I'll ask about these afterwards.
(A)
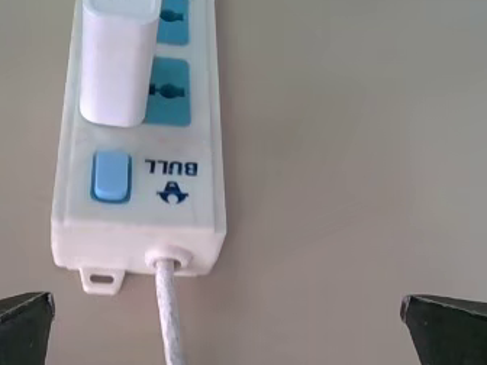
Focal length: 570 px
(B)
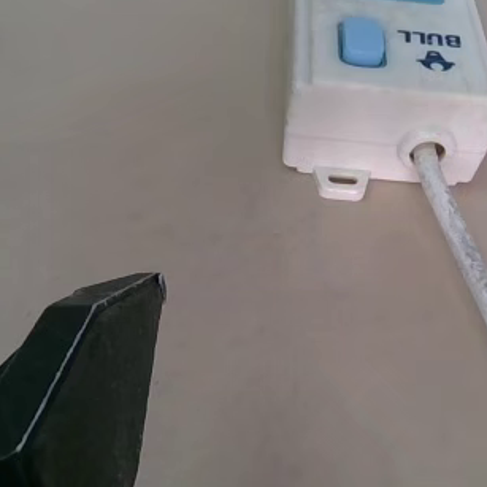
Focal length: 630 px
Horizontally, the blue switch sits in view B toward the right.
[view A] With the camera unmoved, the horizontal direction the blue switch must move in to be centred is right.
